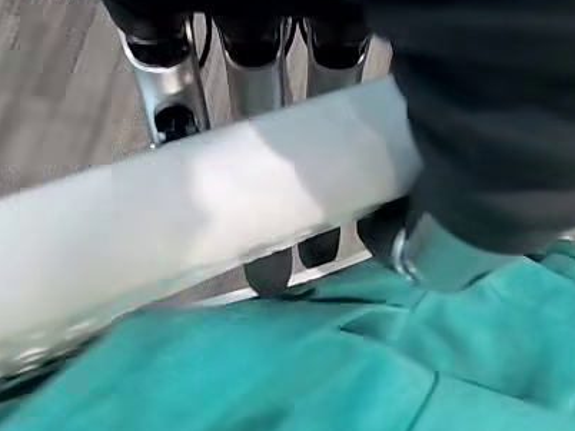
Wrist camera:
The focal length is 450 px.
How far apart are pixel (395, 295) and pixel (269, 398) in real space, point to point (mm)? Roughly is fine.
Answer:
55 mm
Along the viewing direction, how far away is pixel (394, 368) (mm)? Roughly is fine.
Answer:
131 mm
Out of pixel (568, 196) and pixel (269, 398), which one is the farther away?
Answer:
pixel (269, 398)
